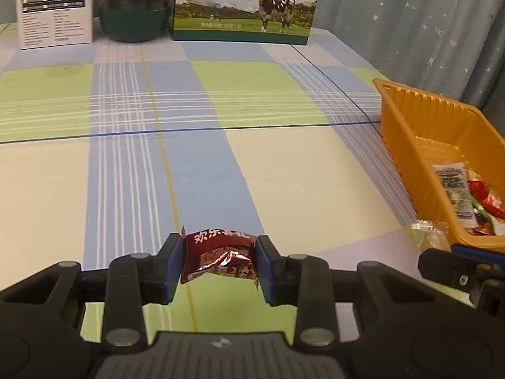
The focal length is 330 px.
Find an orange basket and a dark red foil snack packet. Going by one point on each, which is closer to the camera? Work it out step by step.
Orange basket: at (425, 129), depth: about 42.0 cm
Dark red foil snack packet: at (223, 252), depth: about 14.5 cm
Compare the depths: 14.5 < 42.0
Answer: dark red foil snack packet
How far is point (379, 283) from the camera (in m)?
0.080
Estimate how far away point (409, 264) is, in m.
0.259
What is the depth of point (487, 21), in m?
0.803
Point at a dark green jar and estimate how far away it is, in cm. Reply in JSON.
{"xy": [134, 9], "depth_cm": 49.1}
